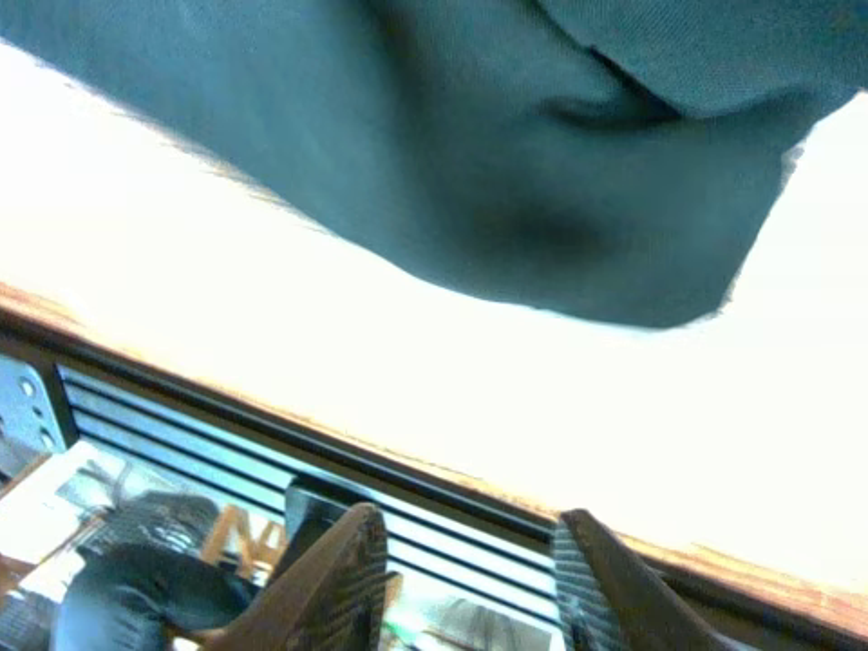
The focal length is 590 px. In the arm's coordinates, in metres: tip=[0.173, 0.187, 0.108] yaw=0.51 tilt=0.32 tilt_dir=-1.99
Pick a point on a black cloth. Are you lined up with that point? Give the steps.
Black cloth: at (536, 143)
Going straight down, the gripper lands at: (566, 229)
Gap right in the picture ≈ -0.012 m
Gap up in the picture ≈ 0.026 m
Picture right, in the arm's axes = (cos(yaw), sin(yaw)) = (cos(0.51), sin(0.51)) = (0.873, 0.488)
Picture up, in the arm's axes = (-sin(yaw), cos(yaw)) = (-0.488, 0.873)
Move = gap right × picture right + gap up × picture up = -0.012 × (0.873, 0.488) + 0.026 × (-0.488, 0.873) = (-0.023, 0.017) m
Goal = tip + move = (0.173, 0.187) + (-0.023, 0.017) = (0.150, 0.204) m
Length of the move = √((-0.023)² + 0.017²) = 0.029 m
Lined up (within 0.02 m)? 0.029 ≥ 0.02, so no
